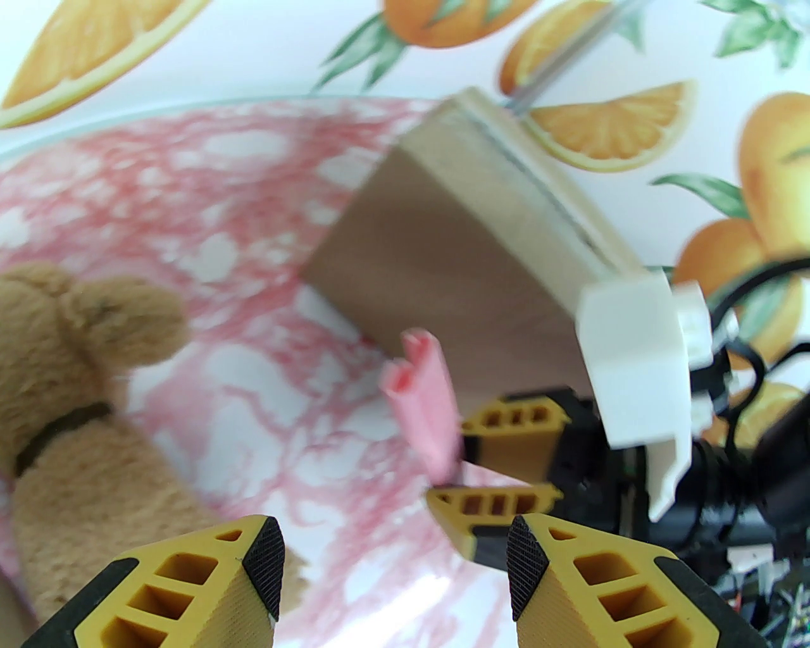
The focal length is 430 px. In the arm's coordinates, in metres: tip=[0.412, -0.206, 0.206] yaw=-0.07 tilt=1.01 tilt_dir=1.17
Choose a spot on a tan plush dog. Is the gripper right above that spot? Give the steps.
Tan plush dog: at (97, 491)
Spot straight below the gripper: (234, 515)
Error right in the picture ≈ -0.077 m
Error up in the picture ≈ 0.001 m
Picture right, in the arm's axes = (cos(yaw), sin(yaw)) = (cos(-0.07), sin(-0.07)) = (0.998, -0.070)
Picture up, in the arm's axes = (-sin(yaw), cos(yaw)) = (0.070, 0.998)
Move = error right * picture right + error up * picture up = -0.077 * (0.998, -0.070) + 0.001 * (0.070, 0.998) = (-0.077, 0.006) m
Goal = tip + move = (0.412, -0.206) + (-0.077, 0.006) = (0.335, -0.200) m
Length of the move = sqrt((-0.077)^2 + 0.006^2) = 0.077 m
Lined up (within 0.02 m)? 0.077 >= 0.02, so no
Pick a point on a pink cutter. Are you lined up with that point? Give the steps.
Pink cutter: at (417, 388)
Spot straight below the gripper: (234, 515)
Error right in the picture ≈ 0.031 m
Error up in the picture ≈ 0.046 m
Picture right, in the arm's axes = (cos(yaw), sin(yaw)) = (cos(-0.07), sin(-0.07)) = (0.998, -0.070)
Picture up, in the arm's axes = (-sin(yaw), cos(yaw)) = (0.070, 0.998)
Move = error right * picture right + error up * picture up = 0.031 * (0.998, -0.070) + 0.046 * (0.070, 0.998) = (0.034, 0.044) m
Goal = tip + move = (0.412, -0.206) + (0.034, 0.044) = (0.446, -0.162) m
Length of the move = sqrt(0.034^2 + 0.044^2) = 0.056 m
Lined up (within 0.02 m)? 0.056 >= 0.02, so no
